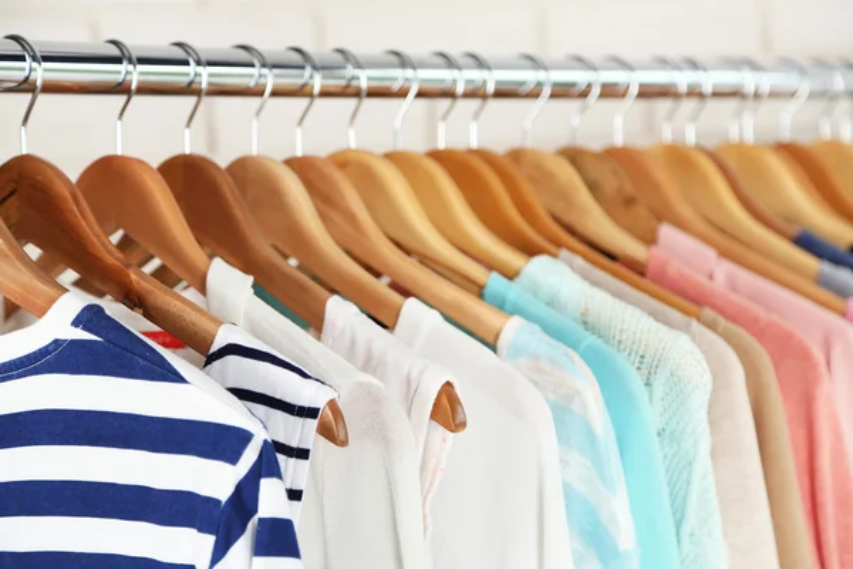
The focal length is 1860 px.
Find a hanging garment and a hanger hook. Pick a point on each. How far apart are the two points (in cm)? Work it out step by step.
Hanging garment: pixel (398, 387), depth ≈ 114.6 cm
Hanger hook: pixel (132, 90), depth ≈ 124.1 cm
Difference across the image ≈ 26.2 cm
Depth difference = 124.1 − 114.6 = 9.5 cm
Distance = √(difference across the image² + depth difference²) = √(26.2² + 9.5²) = 27.9 cm
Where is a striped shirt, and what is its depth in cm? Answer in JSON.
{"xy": [273, 400], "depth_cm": 108.8}
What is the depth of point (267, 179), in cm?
129.6
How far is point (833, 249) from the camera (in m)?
1.453
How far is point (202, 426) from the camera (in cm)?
105.6
